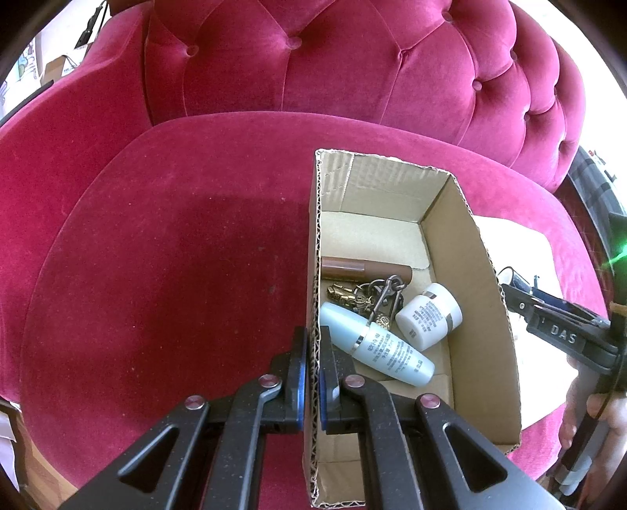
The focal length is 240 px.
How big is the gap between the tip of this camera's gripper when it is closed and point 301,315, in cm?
3.2

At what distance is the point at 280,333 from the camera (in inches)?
6.05

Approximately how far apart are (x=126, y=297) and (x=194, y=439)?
0.157 metres

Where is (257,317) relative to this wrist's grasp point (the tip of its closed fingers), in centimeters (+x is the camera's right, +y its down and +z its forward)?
(-3.6, -0.5, 2.7)

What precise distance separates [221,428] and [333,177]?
17.7 cm

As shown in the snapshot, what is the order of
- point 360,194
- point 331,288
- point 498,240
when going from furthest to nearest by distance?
point 498,240
point 360,194
point 331,288

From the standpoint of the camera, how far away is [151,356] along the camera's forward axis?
0.133m

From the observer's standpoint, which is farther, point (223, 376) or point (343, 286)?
point (343, 286)

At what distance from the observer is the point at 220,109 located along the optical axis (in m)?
0.338

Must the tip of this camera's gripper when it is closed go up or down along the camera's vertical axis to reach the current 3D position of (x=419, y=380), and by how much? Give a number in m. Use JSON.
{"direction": "down", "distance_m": 0.033}

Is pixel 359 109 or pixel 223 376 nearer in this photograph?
pixel 223 376

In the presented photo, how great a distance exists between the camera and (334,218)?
8.09 inches

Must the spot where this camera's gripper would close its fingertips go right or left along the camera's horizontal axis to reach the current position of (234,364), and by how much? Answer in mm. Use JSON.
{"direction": "left", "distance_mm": 49}

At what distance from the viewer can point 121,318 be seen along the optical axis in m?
0.142

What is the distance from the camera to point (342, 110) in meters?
0.349

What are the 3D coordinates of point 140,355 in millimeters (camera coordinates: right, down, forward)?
(-121, 59, 132)

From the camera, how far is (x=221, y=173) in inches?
9.14

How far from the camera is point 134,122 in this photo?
28.4cm

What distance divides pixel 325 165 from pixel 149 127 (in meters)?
0.424

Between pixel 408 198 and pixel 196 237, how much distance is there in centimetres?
18.4

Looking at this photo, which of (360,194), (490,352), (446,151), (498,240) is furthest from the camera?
(446,151)

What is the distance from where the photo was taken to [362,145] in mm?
290

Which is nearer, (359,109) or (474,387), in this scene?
(474,387)

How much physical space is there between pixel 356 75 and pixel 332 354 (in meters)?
0.414

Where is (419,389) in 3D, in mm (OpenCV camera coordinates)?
(74, 81, 140)

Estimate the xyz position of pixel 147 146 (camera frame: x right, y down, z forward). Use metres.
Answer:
(-0.248, -0.191, 0.265)

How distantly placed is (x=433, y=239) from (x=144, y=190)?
0.303m
